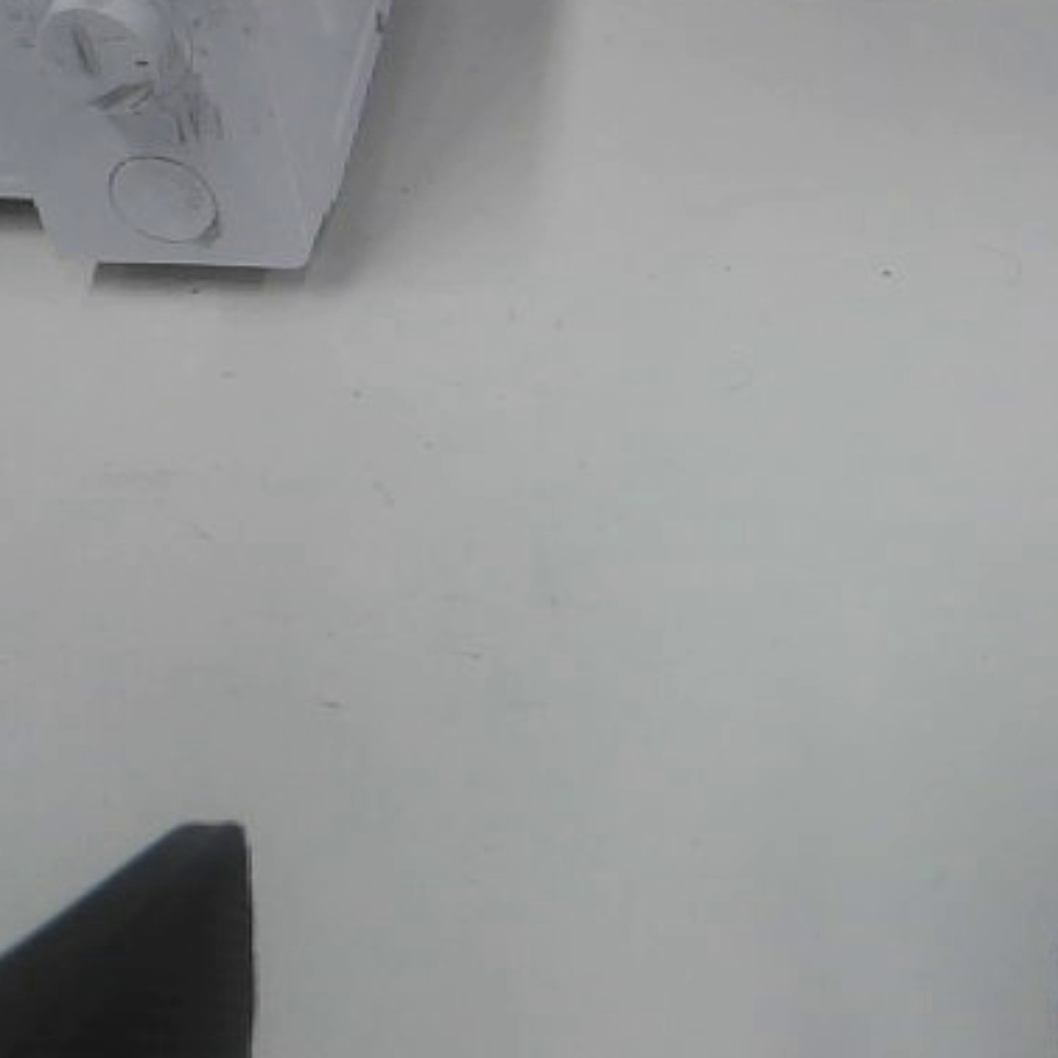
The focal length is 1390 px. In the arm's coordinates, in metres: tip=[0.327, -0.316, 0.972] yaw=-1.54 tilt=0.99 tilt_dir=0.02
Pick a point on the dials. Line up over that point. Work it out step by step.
Dials: pixel (113, 32)
Where the gripper would land: below the image
Offset right in the image ≈ -0.156 m
Offset up in the image ≈ 0.333 m
Image right, in the arm's axes = (cos(yaw), sin(yaw)) = (cos(-1.54), sin(-1.54)) = (0.031, -1.000)
Image up, in the arm's axes = (-sin(yaw), cos(yaw)) = (1.000, 0.031)
Move = offset right × image right + offset up × image up = -0.156 × (0.031, -1.000) + 0.333 × (1.000, 0.031) = (0.328, 0.166) m
Goal = tip + move = (0.327, -0.316) + (0.328, 0.166) = (0.655, -0.150) m
Distance to move = √(0.328² + 0.166²) = 0.368 m
Lined up to begin with (within 0.02 m)? 0.368 ≥ 0.02, so no
